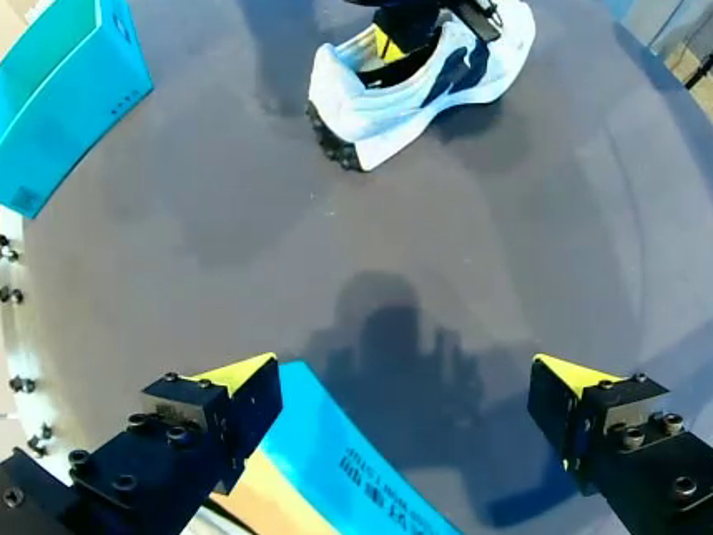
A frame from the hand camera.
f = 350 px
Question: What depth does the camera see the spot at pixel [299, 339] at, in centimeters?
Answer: Estimated at 30.8 centimeters.

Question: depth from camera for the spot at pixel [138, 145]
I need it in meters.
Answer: Roughly 0.372 meters from the viewpoint.

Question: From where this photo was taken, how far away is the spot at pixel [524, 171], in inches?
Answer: It's roughly 12.2 inches from the lens.

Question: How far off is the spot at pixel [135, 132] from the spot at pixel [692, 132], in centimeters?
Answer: Straight line: 76.9 centimeters.

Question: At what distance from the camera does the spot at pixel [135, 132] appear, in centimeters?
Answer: Its depth is about 37.8 centimeters.

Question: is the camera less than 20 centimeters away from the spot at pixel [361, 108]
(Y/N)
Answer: N

